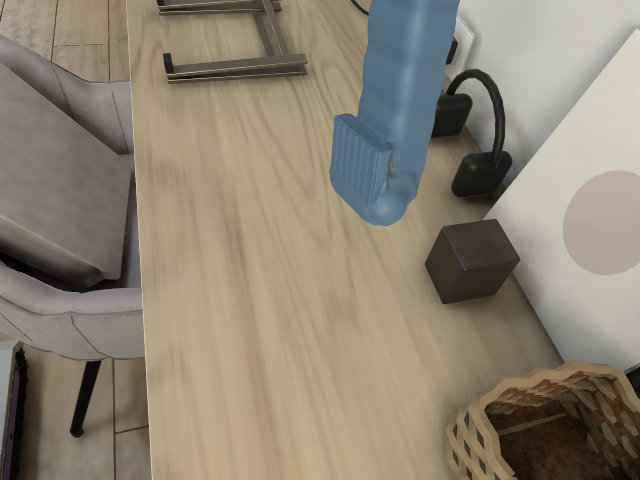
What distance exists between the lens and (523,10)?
608mm

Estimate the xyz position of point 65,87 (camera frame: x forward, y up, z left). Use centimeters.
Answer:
(89.5, 27.8, 46.5)

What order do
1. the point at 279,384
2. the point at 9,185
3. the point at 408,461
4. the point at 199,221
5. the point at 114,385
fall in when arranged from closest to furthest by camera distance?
the point at 408,461
the point at 279,384
the point at 199,221
the point at 9,185
the point at 114,385

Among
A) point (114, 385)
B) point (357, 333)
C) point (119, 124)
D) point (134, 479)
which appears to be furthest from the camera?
point (114, 385)

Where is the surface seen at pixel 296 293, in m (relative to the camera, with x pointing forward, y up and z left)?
(0.551, -0.060, 0.026)

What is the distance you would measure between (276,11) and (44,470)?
109.1cm

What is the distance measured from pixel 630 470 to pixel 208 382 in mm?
390

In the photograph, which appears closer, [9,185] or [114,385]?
[9,185]

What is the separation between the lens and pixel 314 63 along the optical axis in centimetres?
82.7

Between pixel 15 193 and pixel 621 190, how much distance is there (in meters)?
0.755

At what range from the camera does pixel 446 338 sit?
537mm

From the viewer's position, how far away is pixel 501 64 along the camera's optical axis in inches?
26.14

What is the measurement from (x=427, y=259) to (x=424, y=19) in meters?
0.420

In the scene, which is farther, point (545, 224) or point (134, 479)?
point (134, 479)

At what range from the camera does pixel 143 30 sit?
2.735ft

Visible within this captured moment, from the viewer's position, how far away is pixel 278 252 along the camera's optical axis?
58.3 cm

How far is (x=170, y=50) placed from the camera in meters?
0.807

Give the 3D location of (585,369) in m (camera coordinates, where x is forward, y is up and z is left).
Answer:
(0.433, -0.114, -0.234)

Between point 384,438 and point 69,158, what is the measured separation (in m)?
0.685

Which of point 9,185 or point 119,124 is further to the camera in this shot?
point 119,124

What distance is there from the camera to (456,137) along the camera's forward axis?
2.452 ft

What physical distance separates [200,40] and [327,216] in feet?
1.408

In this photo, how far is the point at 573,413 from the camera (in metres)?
0.489
